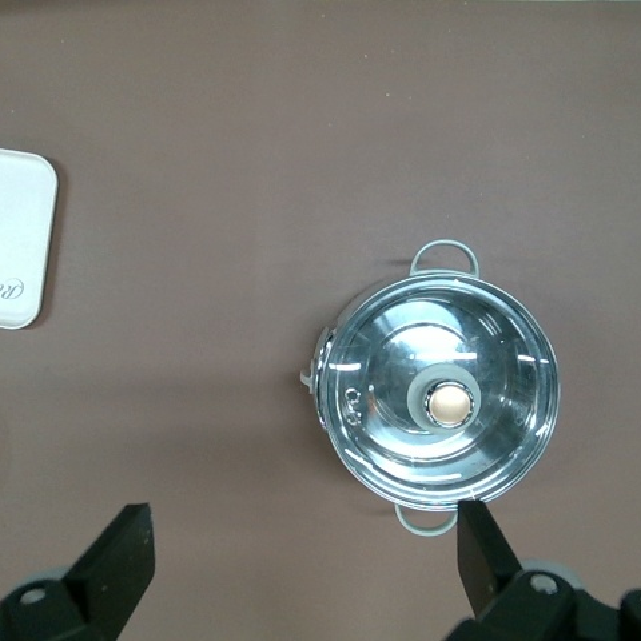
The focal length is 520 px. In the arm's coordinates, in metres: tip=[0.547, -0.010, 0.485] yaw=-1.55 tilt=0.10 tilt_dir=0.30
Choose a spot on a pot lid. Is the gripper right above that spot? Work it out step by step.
Pot lid: pixel (438, 386)
Where the gripper would land: (336, 372)
Offset right in the image: about 0.094 m
Offset up in the image: about -0.007 m
Image right, in the arm's axes = (cos(yaw), sin(yaw)) = (cos(-1.55), sin(-1.55)) = (0.021, -1.000)
Image up, in the arm's axes = (-sin(yaw), cos(yaw)) = (1.000, 0.021)
Move = offset right * image right + offset up * image up = 0.094 * (0.021, -1.000) + (-0.007) * (1.000, 0.021) = (-0.005, -0.094) m
Goal = tip + move = (0.547, -0.010) + (-0.005, -0.094) = (0.542, -0.104) m
Length of the move = sqrt((-0.005)^2 + (-0.094)^2) = 0.094 m
Lined up (within 0.02 m)? 0.094 >= 0.02, so no
